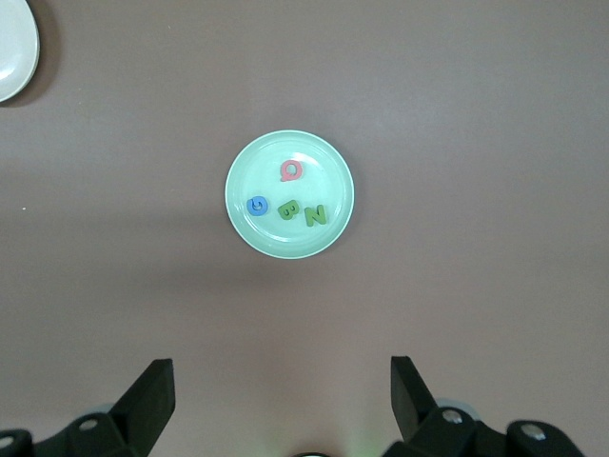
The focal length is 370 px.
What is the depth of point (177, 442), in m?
0.69
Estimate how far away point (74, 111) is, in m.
0.57
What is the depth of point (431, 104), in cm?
55.7
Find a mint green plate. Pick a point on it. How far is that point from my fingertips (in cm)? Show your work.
Where the fingertips would meet: pixel (282, 364), depth: about 16.4 cm
Mint green plate: pixel (288, 192), depth: about 58.6 cm
Ahead = object depth - fingertip depth = 58.6 - 16.4 = 42.2 cm
Right of the fingertips: about -1.8 cm
Down from the fingertips: about -11.9 cm
Straight-line distance = sqrt(ahead^2 + right^2 + down^2) = sqrt(42.2^2 + (-1.8)^2 + (-11.9)^2) = 43.9 cm
